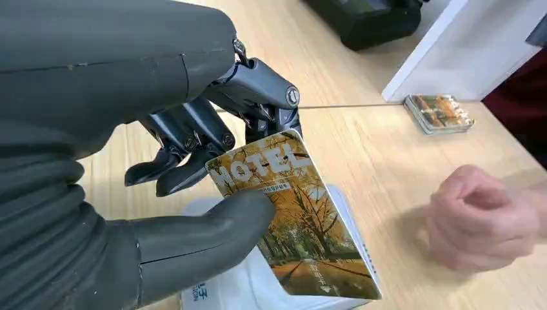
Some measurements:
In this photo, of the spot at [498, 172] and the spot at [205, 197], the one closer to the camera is the spot at [205, 197].
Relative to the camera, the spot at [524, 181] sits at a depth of 29 cm.
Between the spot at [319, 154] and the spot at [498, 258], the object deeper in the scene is the spot at [319, 154].
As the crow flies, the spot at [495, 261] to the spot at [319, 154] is 14 cm.
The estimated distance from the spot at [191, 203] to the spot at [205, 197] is 1 cm.
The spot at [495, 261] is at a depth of 17 cm.
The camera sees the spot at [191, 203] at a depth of 18 cm.
